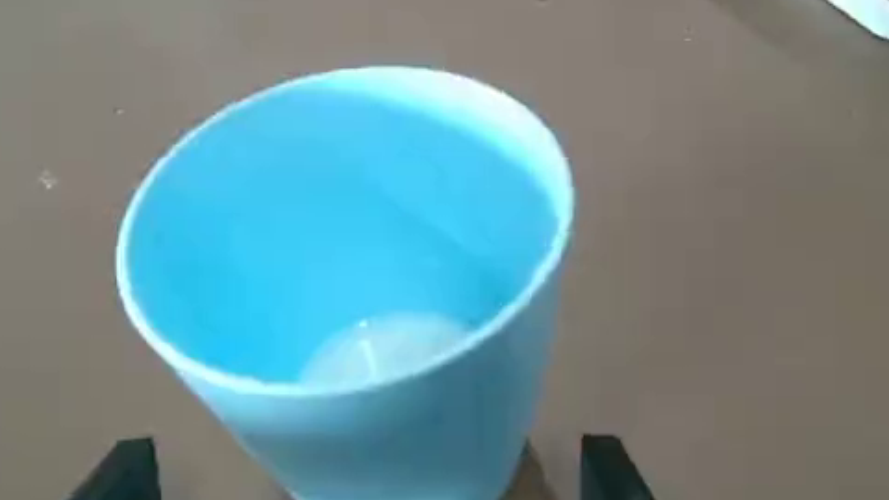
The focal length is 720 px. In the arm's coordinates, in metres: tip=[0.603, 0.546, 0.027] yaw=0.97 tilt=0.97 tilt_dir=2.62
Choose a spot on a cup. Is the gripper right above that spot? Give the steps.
Cup: pixel (354, 300)
Where the gripper would land: (388, 483)
Gap right in the image: about -0.007 m
Gap up in the image: about 0.037 m
Image right, in the arm's axes = (cos(yaw), sin(yaw)) = (cos(0.97), sin(0.97)) = (0.565, 0.825)
Image up, in the arm's axes = (-sin(yaw), cos(yaw)) = (-0.825, 0.565)
Move = gap right * image right + gap up * image up = -0.007 * (0.565, 0.825) + 0.037 * (-0.825, 0.565) = (-0.034, 0.015) m
Target = tip + move = (0.603, 0.546) + (-0.034, 0.015) = (0.569, 0.561) m
Length of the move = sqrt((-0.034)^2 + 0.015^2) = 0.037 m
Lined up (within 0.02 m)? 0.037 >= 0.02, so no
